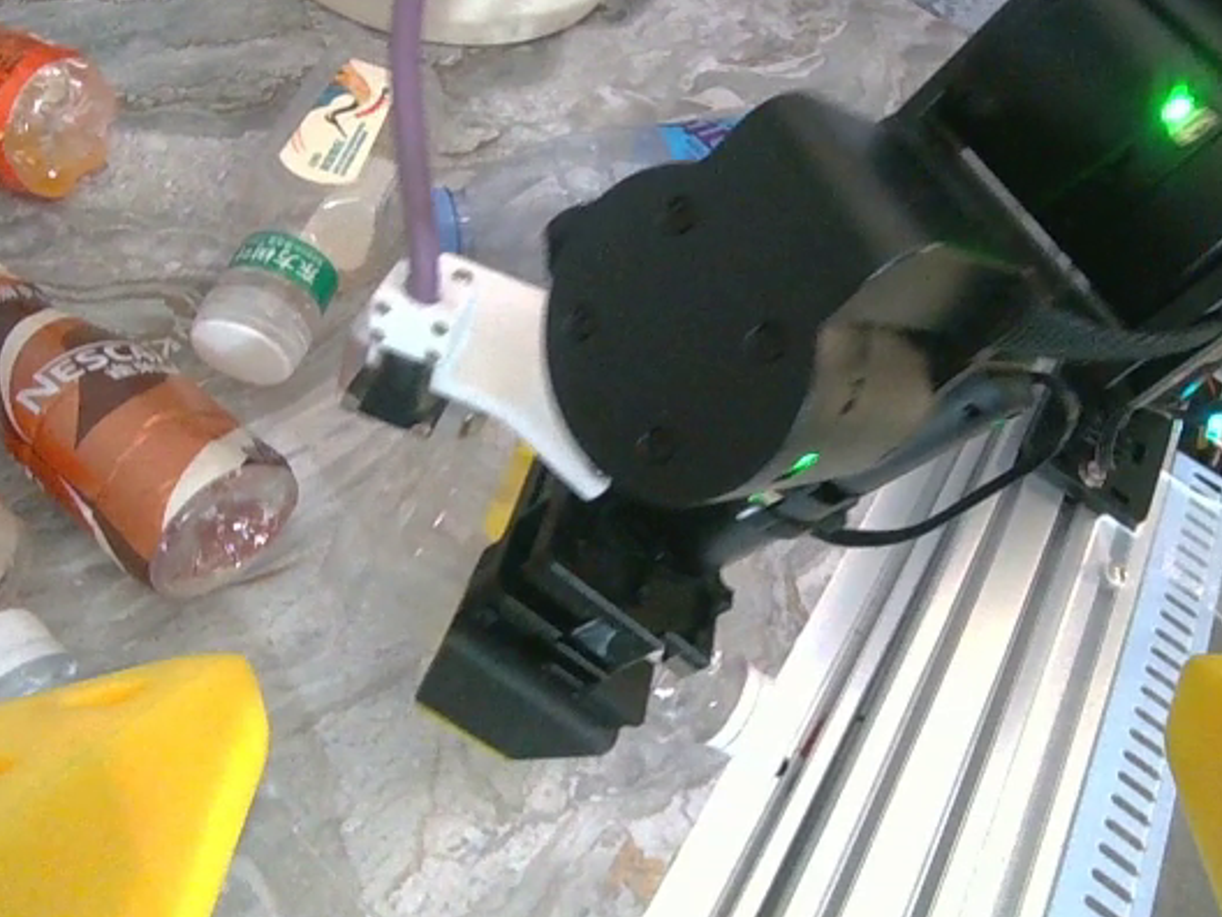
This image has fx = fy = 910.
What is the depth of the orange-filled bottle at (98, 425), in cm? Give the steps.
Actual size ~ 5.5 cm
Endpoints: (46, 487), (160, 353)
Apparent size = sqrt((160 - 46)**2 + (487 - 353)**2) = 176 px
Depth = focal length * actual size / apparent size = 910 * 5.5 / 176 = 28.4 cm
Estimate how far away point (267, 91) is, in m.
0.461
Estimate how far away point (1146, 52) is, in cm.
17.4
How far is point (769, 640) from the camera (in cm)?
37.2
